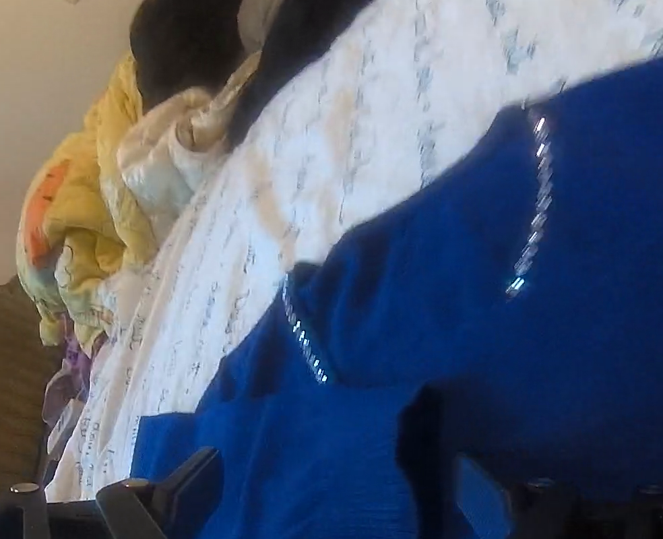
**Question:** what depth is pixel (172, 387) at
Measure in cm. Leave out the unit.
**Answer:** 43.6

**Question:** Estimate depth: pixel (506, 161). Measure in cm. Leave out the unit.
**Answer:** 20.2

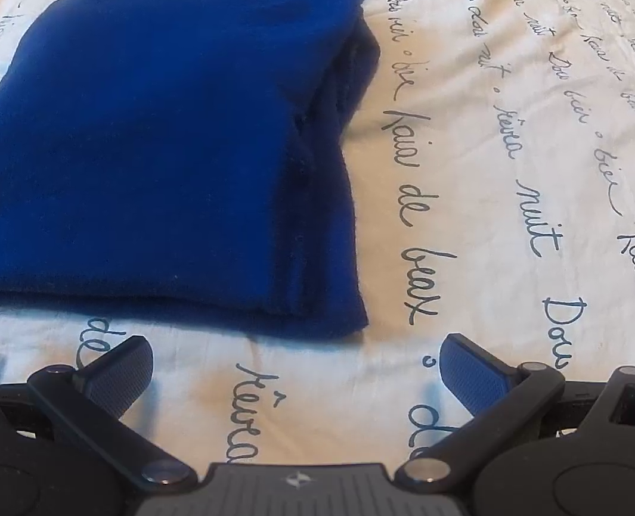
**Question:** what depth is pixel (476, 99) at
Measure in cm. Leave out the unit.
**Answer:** 20.2

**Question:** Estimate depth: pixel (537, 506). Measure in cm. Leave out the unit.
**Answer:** 4.8

